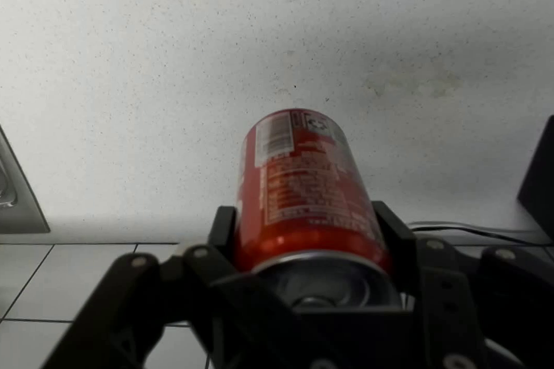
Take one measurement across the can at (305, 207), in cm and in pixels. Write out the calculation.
True size ≈ 5.1 cm
Endpoints: (237, 209), (372, 207)
Size in pixels = √((372 - 237)² + (209 - 207)²) = 135 px
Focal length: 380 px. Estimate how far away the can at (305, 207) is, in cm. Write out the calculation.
Depth = focal length · true size / size in pixels = 380 · 5.1 / 135 = 14.4 cm
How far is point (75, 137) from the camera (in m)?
0.704
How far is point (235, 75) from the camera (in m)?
0.601
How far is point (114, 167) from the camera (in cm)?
73.2
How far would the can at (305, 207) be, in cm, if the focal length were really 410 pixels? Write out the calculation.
Depth = focal length · true size / size in pixels = 410 · 5.1 / 135 = 15.5 cm
